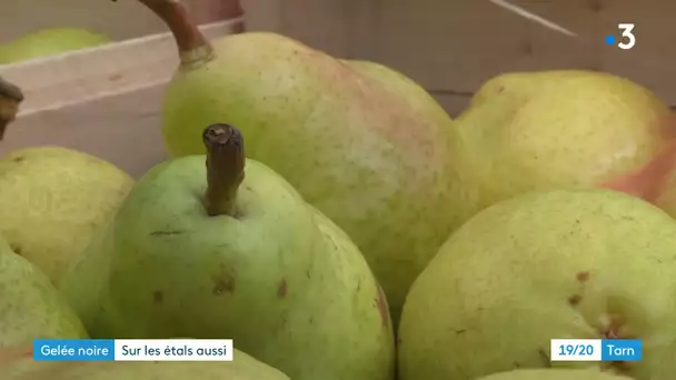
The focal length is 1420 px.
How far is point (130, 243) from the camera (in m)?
0.35
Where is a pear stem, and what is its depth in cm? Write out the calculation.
Position in the image: (224, 168)
Edge pixels: (221, 215), (225, 125)
Span in the image = √((225 - 221)² + (215 - 125)²) = 90 px
Actual span ≈ 2.1 cm
Distance = focal length · actual span / span in the image = 1420 · 2.1 / 90 = 33.1 cm
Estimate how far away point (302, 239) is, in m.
0.36
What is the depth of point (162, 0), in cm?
42.2
